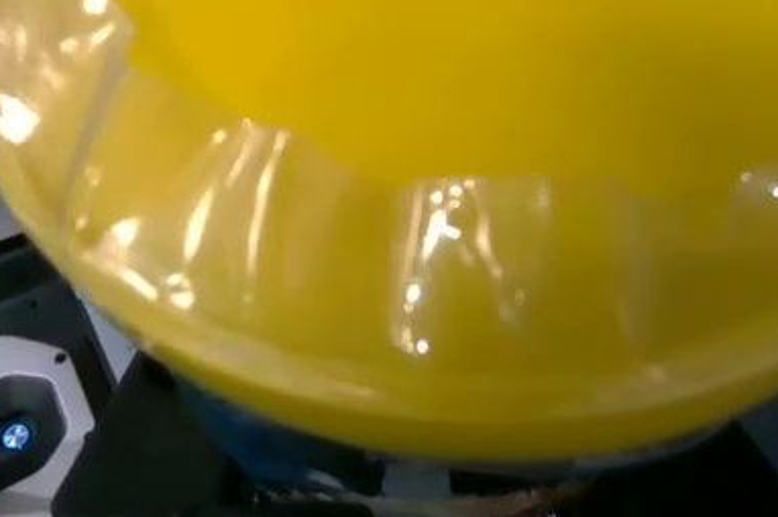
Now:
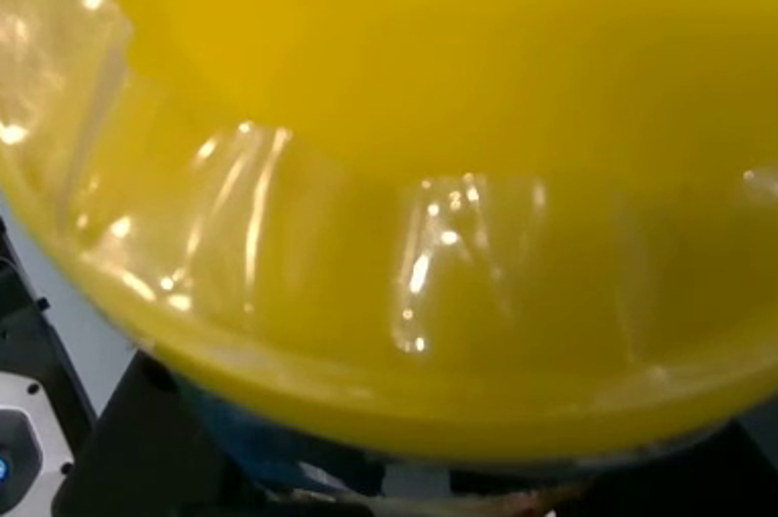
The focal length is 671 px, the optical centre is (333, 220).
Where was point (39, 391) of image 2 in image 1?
[66, 361]
